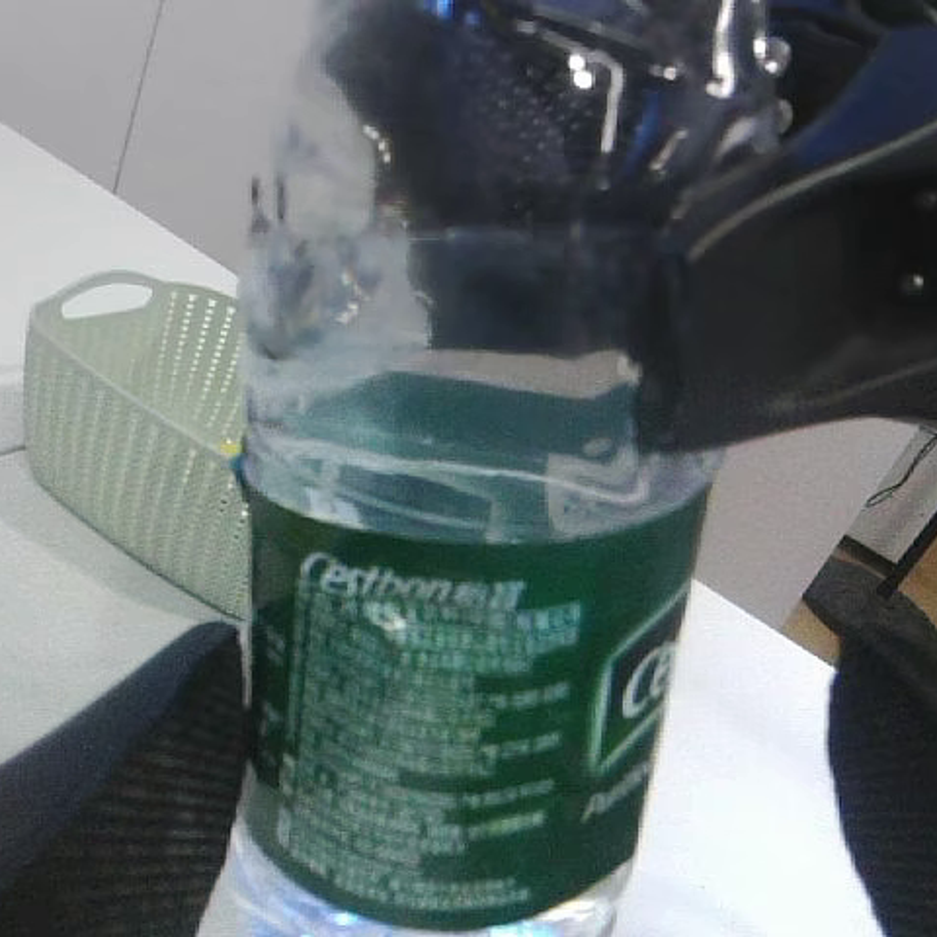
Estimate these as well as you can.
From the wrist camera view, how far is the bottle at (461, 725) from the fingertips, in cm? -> About 2.7 cm
